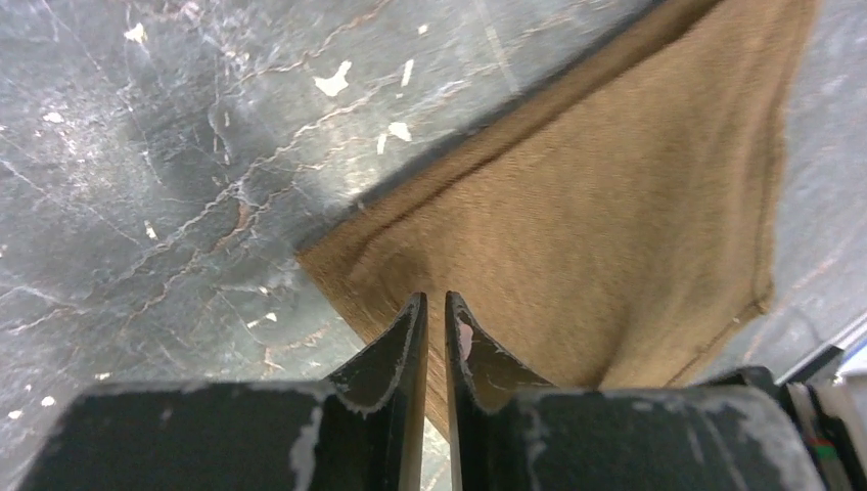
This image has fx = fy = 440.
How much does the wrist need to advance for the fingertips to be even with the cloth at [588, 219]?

about 5.0 cm

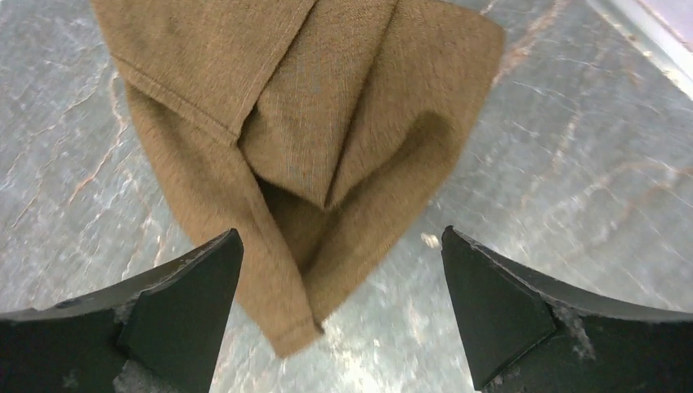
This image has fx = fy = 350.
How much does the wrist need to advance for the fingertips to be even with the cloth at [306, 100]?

about 9.4 cm

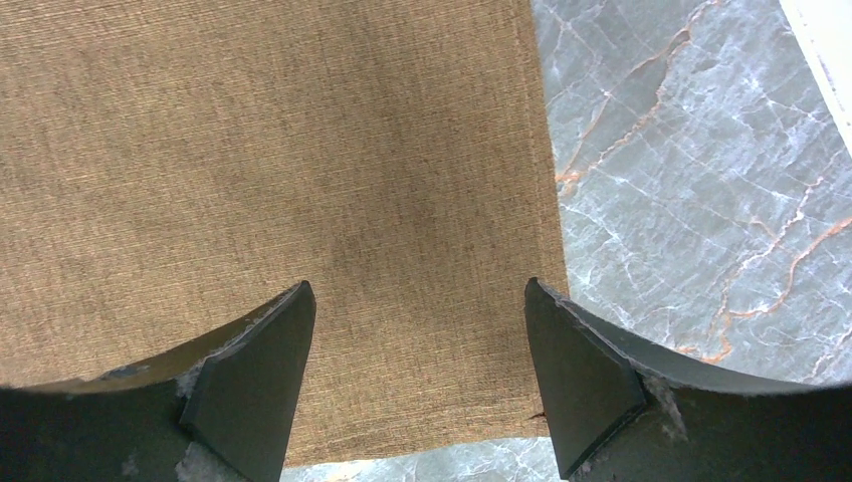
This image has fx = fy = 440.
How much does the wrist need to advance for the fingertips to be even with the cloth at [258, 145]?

about 5.3 cm

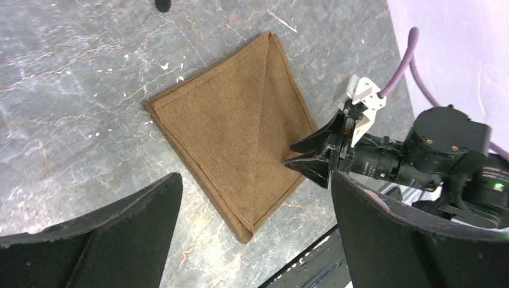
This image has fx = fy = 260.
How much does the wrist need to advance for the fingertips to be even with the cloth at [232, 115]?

about 20.0 cm

